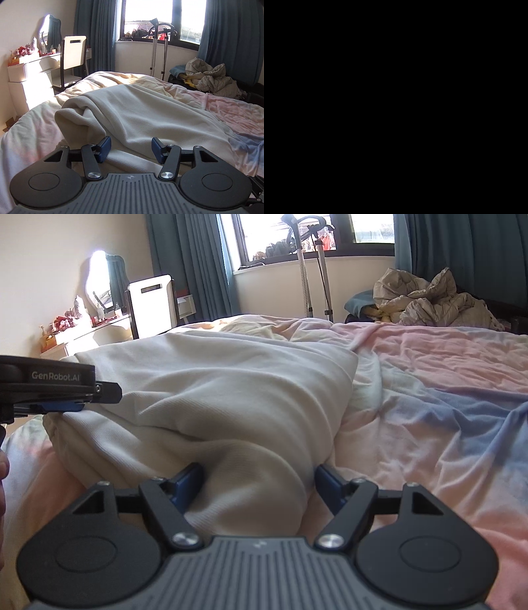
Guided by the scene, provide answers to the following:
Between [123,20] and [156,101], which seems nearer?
[156,101]

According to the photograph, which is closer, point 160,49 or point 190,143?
point 190,143

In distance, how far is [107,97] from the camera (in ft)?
0.743

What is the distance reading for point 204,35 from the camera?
1.149 meters

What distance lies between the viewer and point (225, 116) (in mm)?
395

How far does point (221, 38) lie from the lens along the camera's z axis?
109.5cm

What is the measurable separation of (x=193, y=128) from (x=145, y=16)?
6.320 feet

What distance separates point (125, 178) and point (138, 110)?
18.7 centimetres

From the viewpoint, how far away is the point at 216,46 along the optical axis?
1.158 metres

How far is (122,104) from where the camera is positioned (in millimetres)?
239

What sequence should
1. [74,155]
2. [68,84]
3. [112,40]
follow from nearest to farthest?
[74,155]
[68,84]
[112,40]

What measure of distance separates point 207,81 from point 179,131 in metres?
1.122

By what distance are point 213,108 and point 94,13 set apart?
1.870 meters

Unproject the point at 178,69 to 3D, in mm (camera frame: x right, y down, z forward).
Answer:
(569, -475, 1320)

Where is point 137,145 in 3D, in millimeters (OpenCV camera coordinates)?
(9, 47, 160)

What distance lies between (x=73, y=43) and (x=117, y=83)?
2.979 ft

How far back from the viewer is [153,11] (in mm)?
1389

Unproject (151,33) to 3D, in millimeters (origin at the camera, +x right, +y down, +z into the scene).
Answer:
(249, -917, 1270)

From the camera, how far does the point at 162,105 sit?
26.0 cm

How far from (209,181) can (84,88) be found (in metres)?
0.431

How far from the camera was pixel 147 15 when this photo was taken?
144.8 centimetres

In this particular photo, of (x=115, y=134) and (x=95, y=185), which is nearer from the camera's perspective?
(x=95, y=185)

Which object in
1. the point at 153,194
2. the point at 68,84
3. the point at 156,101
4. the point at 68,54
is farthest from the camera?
the point at 68,84
